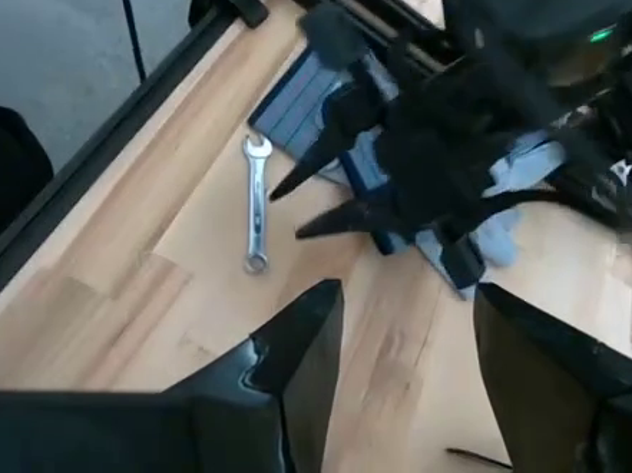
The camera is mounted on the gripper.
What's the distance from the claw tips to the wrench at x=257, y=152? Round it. around 27cm
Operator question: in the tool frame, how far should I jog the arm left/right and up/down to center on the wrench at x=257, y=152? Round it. 9cm left, 2cm down
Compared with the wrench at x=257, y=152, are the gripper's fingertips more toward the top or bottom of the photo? bottom
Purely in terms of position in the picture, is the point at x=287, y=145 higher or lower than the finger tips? higher
